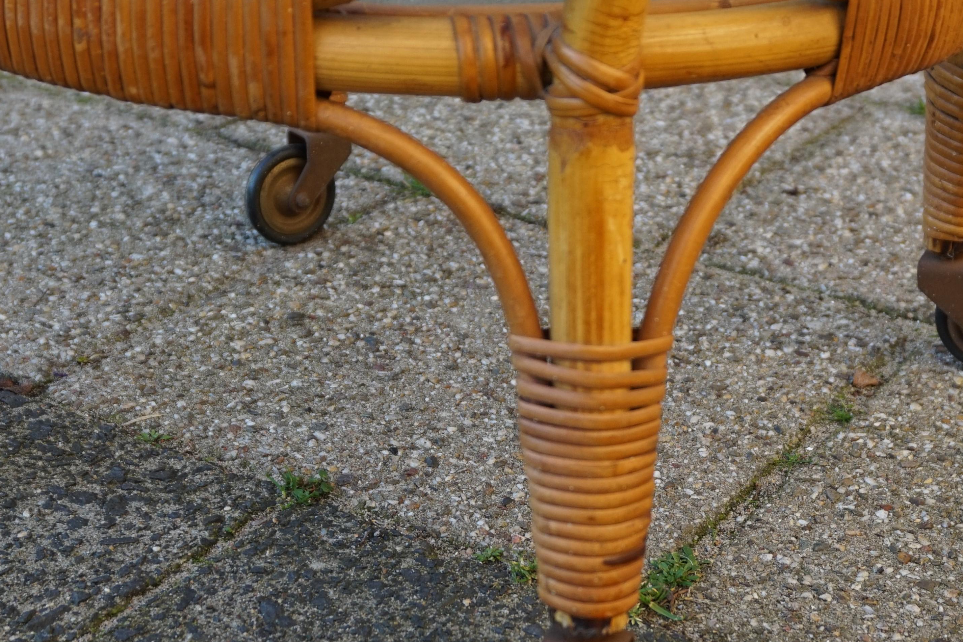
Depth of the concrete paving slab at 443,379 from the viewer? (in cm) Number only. 99.9
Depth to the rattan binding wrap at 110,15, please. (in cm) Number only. 72.5
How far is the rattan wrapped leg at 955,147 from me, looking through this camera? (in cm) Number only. 95.2
